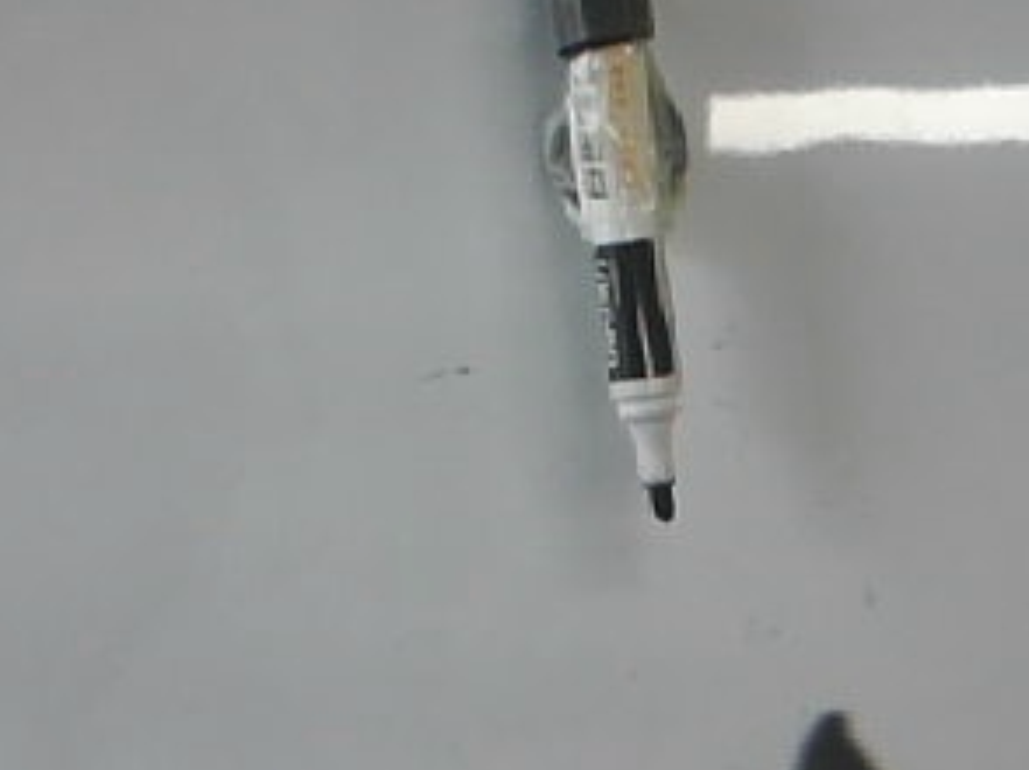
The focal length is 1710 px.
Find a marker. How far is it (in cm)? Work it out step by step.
Location: (617, 131)
Edges: (554, 178), (680, 178)
Span in the image = 680 − 554 = 126 px
Actual span ≈ 2.6 cm
Depth = focal length × actual span / span in the image = 1710 × 2.6 / 126 = 35.3 cm
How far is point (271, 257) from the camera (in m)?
0.372
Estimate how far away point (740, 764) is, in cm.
38.9
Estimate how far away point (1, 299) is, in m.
0.374
